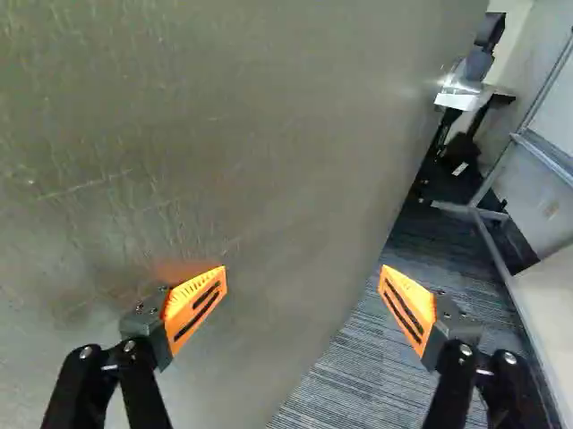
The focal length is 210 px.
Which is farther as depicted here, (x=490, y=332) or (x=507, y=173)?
(x=507, y=173)

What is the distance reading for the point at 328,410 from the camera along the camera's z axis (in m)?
0.80

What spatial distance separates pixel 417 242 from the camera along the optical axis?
146.8 centimetres

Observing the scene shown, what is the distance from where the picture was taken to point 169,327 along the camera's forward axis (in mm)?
117

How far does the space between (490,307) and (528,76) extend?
6.548 feet

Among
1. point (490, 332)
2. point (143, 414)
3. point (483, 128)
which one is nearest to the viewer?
point (143, 414)

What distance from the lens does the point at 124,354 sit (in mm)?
97

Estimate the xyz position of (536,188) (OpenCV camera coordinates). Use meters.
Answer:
(1.634, -0.233, 1.397)

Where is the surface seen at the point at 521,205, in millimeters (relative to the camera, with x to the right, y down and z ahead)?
(1629, -126, 1498)

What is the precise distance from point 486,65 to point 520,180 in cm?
86.9

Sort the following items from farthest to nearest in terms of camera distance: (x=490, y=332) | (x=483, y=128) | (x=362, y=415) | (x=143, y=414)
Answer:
(x=483, y=128), (x=490, y=332), (x=362, y=415), (x=143, y=414)

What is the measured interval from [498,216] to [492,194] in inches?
13.66

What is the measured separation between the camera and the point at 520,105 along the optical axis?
1745 mm

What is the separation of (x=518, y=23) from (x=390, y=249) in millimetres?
2561

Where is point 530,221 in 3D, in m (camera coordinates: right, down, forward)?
(1.576, -0.009, 1.389)

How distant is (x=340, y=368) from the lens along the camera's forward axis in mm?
901

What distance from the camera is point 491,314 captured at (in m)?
1.10

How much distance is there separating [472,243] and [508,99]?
5.038 feet

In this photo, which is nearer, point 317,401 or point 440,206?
point 317,401

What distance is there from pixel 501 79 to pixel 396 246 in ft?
7.29

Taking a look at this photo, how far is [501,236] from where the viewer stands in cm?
153.7

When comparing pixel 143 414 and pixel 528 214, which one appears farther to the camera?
pixel 528 214

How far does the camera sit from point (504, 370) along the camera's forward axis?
3.66 inches
